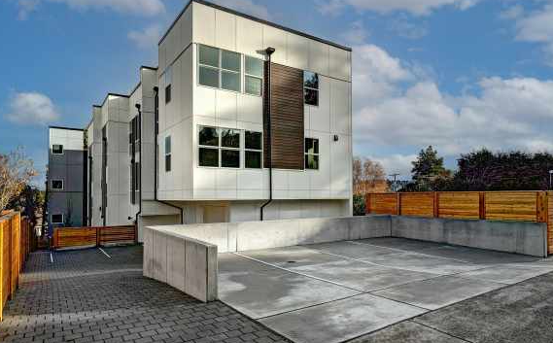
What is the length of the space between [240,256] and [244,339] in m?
6.83

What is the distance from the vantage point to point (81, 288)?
8411 mm

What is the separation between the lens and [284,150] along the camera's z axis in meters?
15.4

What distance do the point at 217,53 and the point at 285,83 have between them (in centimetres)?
331

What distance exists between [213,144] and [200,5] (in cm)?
531

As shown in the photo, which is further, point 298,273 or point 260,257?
point 260,257

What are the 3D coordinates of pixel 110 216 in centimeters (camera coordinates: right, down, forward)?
(-1113, 299, 2376)

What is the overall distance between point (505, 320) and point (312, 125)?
12.0 metres

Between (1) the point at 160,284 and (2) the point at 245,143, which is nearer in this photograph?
(1) the point at 160,284

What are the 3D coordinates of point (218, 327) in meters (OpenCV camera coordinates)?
(-0.87, 2.34, 5.31)

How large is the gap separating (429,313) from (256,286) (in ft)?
11.7

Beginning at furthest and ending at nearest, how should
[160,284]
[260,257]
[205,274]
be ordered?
1. [260,257]
2. [160,284]
3. [205,274]

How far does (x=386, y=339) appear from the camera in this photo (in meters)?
4.73

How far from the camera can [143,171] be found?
18736mm

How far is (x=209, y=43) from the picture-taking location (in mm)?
13708

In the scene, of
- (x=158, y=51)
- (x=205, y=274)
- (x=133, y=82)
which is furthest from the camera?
(x=133, y=82)

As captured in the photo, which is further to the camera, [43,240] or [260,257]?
[43,240]

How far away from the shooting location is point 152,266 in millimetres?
9510

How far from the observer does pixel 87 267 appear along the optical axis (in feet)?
41.9

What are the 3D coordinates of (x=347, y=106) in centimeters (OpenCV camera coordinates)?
(356, -327, 1773)

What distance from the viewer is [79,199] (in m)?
34.4

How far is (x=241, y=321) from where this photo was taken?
5592 mm

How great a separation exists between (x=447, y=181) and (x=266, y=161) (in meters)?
23.1
